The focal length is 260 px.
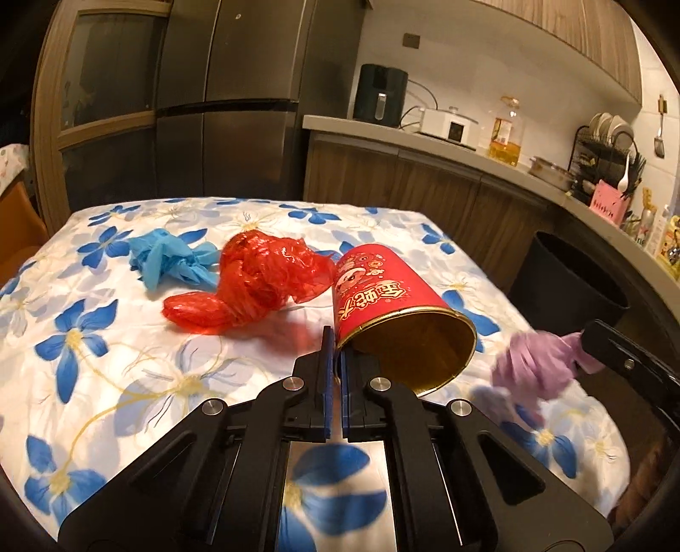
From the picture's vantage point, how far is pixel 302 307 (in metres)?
0.217

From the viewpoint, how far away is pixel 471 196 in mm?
763

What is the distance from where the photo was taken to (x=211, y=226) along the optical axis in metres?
0.311

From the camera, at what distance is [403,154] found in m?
0.770

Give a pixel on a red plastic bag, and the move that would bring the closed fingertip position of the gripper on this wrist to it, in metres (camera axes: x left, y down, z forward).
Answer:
(254,284), offset (0.050, -0.026, 0.023)

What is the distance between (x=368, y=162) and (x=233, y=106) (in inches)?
19.97

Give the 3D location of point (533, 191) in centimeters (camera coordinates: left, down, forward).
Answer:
(-66.4, -26.6, 65.8)

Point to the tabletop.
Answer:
(106, 382)

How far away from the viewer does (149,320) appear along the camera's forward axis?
16.7cm

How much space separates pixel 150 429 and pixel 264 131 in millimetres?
835

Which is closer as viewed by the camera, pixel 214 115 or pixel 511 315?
pixel 511 315

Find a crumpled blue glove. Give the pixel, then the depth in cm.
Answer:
[169,261], 19.6 cm

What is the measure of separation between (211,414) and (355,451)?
0.337 ft

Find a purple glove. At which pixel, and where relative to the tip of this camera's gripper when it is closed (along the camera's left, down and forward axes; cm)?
[531,364], offset (-10.8, 1.8, -2.4)

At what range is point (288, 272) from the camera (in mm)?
153

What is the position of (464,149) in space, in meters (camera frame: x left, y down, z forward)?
(-0.410, -0.389, 0.695)

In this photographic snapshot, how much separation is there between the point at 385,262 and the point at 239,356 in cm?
11.8

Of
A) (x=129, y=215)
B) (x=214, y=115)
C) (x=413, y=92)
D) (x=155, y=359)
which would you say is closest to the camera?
(x=155, y=359)

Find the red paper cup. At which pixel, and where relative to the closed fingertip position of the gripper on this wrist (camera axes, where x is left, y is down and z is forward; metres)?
[382, 297], offset (-0.020, -0.023, -0.023)

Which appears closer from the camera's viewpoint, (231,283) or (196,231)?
(231,283)

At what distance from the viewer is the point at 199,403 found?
12.7cm

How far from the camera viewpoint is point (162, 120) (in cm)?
79.2
